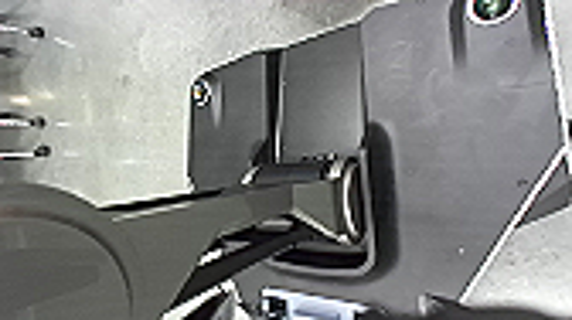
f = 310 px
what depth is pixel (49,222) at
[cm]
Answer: 14.5 centimeters.
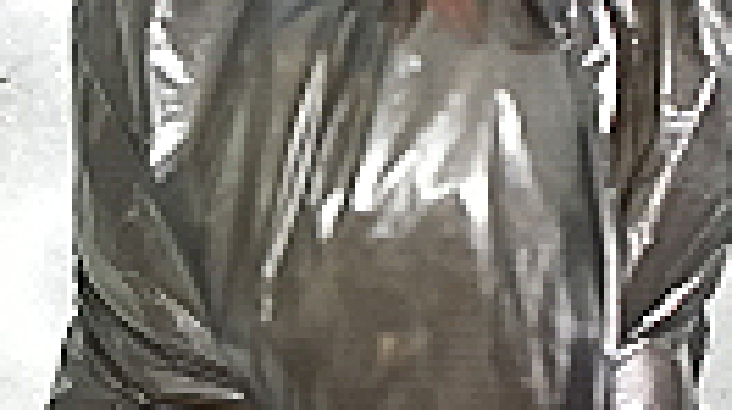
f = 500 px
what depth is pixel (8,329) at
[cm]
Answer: 60.8 centimeters.
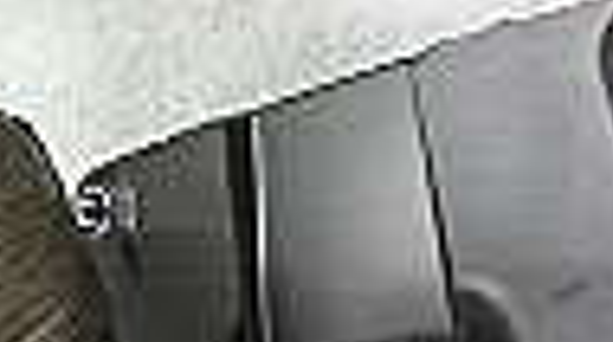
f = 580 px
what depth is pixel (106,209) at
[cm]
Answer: 60.9 centimeters.
